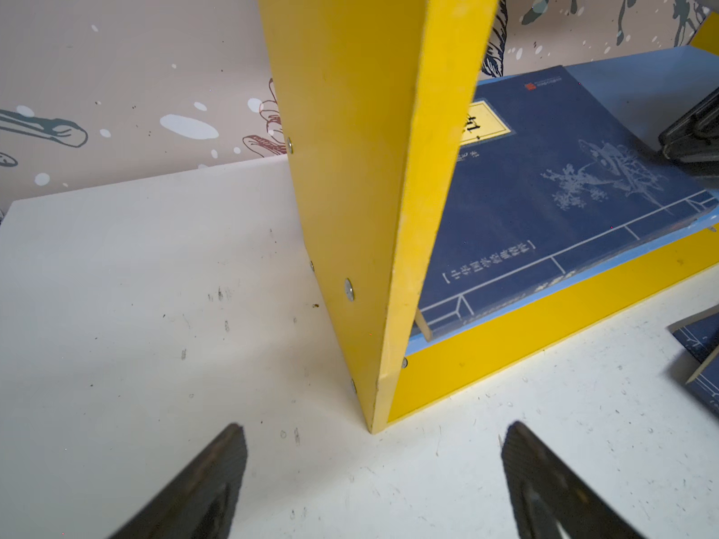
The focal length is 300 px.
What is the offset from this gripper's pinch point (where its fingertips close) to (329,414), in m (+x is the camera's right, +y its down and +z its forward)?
(-0.028, 0.060, 0.153)

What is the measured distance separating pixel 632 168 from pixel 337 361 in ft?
0.804

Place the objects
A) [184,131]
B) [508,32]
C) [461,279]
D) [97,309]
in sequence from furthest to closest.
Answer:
[508,32], [184,131], [97,309], [461,279]

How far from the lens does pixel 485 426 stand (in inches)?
9.51

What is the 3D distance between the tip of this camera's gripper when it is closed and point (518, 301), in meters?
0.087

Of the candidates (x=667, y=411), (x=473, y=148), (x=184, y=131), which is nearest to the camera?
(x=473, y=148)

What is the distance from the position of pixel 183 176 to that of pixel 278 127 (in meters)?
0.146

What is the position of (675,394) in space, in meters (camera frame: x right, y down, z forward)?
(0.276, 0.102, 0.253)

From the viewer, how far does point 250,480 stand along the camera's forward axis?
22.4 centimetres

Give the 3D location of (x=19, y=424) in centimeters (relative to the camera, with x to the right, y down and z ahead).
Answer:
(-26.2, 11.2, 24.8)

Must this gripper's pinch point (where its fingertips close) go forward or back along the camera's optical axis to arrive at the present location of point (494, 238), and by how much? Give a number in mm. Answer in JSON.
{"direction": "forward", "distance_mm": 42}

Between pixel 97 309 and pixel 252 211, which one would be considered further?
pixel 252 211

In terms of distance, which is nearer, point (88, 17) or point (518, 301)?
point (518, 301)

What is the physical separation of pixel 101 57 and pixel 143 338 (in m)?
0.292

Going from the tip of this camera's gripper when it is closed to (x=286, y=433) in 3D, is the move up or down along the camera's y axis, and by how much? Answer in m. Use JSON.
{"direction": "down", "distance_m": 0.070}

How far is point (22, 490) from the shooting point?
0.736 ft

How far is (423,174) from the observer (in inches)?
2.41

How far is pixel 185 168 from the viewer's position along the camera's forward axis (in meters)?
0.445

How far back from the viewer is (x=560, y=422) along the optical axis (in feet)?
0.793

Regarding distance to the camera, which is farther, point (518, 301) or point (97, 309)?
point (97, 309)

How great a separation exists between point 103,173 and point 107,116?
3.04 inches

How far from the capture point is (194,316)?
30.1 cm

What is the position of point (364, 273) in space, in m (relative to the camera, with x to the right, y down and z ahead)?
(0.002, 0.001, 0.115)

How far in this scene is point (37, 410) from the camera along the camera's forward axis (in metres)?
0.254

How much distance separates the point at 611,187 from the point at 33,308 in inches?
18.90

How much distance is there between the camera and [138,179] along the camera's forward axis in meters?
0.436

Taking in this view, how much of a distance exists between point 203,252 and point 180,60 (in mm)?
216
